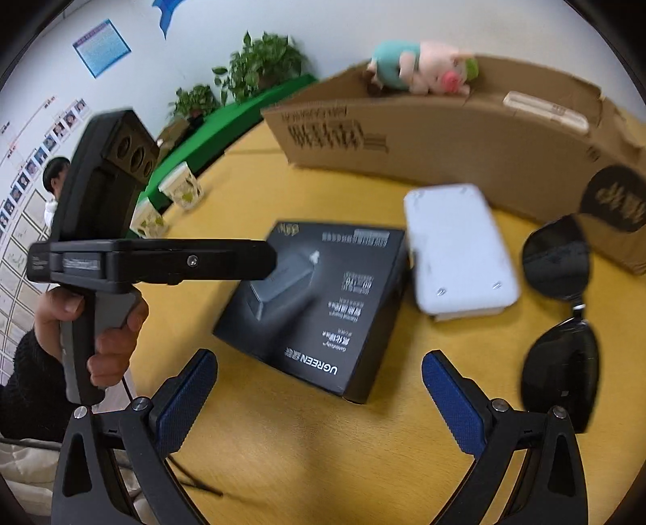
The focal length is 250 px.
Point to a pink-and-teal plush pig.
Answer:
[424, 69]

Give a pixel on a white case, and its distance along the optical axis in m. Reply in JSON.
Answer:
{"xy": [456, 250], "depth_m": 0.132}

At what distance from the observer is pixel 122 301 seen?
120mm

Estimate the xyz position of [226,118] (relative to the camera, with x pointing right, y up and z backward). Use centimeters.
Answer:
(-44.2, 76.6, -94.1)

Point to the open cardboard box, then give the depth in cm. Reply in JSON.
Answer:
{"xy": [444, 133], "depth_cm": 14.7}

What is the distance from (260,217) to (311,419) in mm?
222

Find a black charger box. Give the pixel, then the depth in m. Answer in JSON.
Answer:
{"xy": [323, 303], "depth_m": 0.129}

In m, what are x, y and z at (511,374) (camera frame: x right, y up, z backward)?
(0.109, -0.054, -0.102)

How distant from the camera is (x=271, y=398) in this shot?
0.154 m

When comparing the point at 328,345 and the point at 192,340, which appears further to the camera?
the point at 192,340

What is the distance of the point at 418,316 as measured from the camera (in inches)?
5.77

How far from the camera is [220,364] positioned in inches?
7.35

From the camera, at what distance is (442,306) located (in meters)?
0.122

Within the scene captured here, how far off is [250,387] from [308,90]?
1.197 feet

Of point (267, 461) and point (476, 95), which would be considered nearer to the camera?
point (267, 461)

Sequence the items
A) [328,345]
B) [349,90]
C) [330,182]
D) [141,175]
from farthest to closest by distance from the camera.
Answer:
1. [349,90]
2. [330,182]
3. [141,175]
4. [328,345]

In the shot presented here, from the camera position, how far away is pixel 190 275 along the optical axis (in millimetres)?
94

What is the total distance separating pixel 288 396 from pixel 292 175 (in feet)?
0.876

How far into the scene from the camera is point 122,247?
0.072 metres

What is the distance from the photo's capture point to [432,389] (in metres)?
0.091

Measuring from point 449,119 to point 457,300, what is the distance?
129 mm
